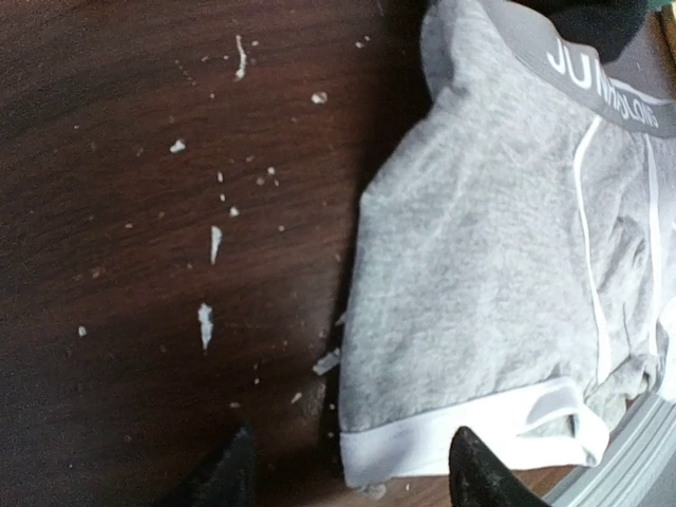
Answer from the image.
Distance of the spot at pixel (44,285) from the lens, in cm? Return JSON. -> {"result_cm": 7.3}
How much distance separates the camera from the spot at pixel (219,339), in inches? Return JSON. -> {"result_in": 3.6}
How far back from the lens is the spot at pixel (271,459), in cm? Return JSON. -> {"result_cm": 9.8}
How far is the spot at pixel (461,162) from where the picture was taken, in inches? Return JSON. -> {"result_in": 4.2}
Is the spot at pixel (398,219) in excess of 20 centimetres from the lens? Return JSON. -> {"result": false}
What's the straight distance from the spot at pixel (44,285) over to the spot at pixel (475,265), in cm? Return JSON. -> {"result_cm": 13.2}
